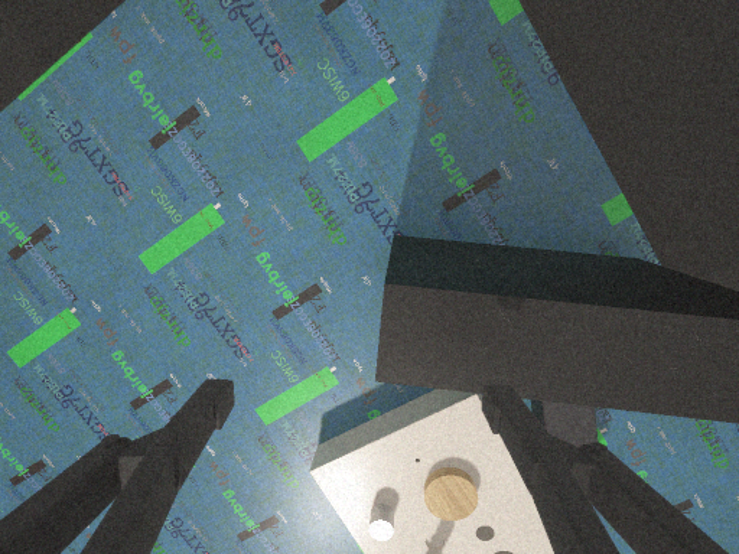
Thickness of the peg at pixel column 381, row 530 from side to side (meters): 0.021
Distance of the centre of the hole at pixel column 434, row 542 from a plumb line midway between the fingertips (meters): 0.236
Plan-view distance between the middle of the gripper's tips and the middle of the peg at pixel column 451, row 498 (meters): 0.186
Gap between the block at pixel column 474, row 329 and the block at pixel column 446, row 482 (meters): 0.069
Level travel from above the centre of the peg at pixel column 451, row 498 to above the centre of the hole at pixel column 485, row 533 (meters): 0.053
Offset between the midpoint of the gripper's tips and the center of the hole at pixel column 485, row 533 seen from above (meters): 0.237
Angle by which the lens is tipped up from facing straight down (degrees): 14
